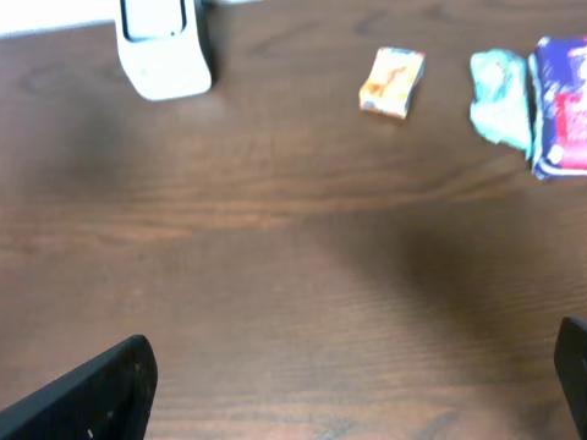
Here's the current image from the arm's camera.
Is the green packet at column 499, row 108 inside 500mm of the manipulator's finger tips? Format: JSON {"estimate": true}
